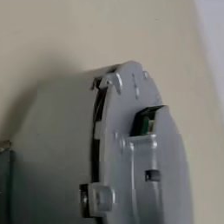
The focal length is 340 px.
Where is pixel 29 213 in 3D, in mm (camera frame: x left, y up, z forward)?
(22, -27, 88)

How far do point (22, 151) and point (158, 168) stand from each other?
3.8 cm

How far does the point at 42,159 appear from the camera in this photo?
0.300 ft

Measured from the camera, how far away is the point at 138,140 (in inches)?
3.65

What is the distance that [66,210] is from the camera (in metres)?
0.09

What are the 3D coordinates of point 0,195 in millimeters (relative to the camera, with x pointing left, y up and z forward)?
(28, -21, 83)

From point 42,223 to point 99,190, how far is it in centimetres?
1.7

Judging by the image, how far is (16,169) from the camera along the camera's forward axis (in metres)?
0.09

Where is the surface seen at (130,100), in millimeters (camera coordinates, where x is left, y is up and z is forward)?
(-6, 4, 109)

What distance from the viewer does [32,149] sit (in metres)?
0.09

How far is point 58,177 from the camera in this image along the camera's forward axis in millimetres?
88

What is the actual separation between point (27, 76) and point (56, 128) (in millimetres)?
37

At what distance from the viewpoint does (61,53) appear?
5.84 inches

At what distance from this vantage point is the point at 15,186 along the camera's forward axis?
9.1 centimetres

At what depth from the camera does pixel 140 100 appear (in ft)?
0.38
